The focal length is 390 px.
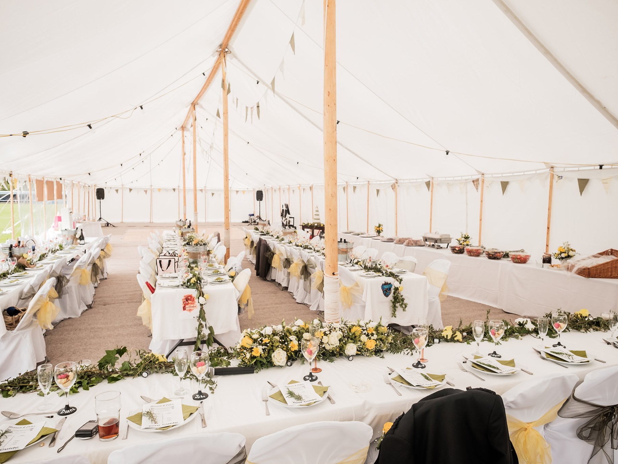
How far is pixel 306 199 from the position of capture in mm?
15656

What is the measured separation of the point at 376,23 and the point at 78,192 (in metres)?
15.4

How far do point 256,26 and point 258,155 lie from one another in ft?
26.0

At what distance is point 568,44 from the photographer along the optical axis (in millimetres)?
3135

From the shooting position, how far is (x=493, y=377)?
2075 millimetres

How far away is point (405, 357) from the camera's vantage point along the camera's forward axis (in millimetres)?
2363

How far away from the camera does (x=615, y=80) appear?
3304 millimetres

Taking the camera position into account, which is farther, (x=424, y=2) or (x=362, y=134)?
(x=362, y=134)

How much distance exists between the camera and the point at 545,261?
17.5ft

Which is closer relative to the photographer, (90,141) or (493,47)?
(493,47)

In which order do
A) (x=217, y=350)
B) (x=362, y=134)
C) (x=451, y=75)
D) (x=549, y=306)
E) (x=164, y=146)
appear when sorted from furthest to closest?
(x=164, y=146), (x=362, y=134), (x=549, y=306), (x=451, y=75), (x=217, y=350)

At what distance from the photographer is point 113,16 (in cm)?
292

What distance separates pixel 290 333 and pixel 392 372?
2.10 ft

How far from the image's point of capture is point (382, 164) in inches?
323

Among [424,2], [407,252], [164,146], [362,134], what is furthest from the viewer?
[164,146]

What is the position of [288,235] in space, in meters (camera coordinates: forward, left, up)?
(9.12, 0.49, -0.09)

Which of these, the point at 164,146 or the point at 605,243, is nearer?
the point at 605,243

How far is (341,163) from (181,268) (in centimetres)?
547

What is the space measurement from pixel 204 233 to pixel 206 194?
1338 centimetres

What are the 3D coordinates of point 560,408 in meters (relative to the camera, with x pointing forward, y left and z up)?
(2.00, -1.30, -0.91)

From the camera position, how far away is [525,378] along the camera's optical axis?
6.75ft

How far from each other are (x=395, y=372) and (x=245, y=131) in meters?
9.14

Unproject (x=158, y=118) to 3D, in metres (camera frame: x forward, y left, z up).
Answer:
(8.89, 3.46, 2.61)
